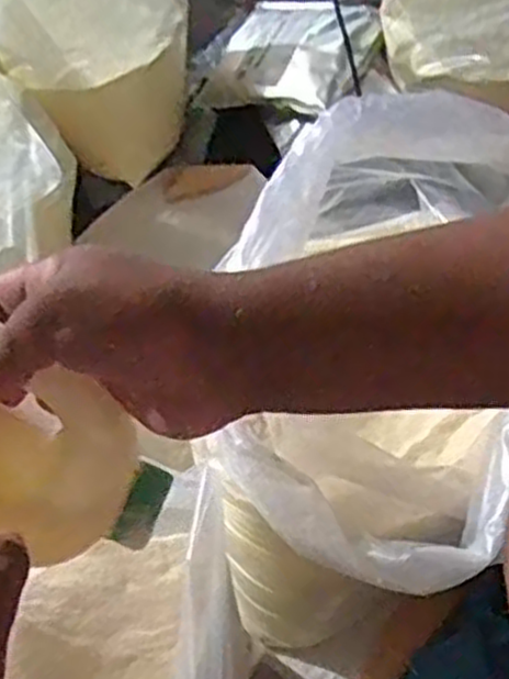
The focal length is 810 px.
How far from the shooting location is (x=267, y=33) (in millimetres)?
1269

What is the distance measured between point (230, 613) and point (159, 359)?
0.308 m

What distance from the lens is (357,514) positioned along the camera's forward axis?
24.26 inches

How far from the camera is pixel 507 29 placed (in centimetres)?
102.2

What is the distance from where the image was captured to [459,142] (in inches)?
27.59

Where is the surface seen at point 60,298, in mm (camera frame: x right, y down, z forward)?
(-77, -14, 350)

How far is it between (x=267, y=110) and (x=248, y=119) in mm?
32

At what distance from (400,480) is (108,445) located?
29.6cm

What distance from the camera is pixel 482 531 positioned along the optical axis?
1.898 feet

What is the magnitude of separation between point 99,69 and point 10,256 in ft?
1.113

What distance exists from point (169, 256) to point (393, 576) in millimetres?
771

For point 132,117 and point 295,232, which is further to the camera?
point 132,117

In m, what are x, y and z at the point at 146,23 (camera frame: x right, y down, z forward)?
(-0.129, -0.389, 1.154)

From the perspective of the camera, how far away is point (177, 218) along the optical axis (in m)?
1.211

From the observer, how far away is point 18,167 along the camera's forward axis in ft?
3.233

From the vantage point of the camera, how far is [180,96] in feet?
4.056

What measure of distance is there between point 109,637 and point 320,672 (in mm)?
276

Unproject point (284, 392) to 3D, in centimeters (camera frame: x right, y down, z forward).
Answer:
(1.4, 2.5, 36.5)

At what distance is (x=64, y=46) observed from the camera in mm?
1176
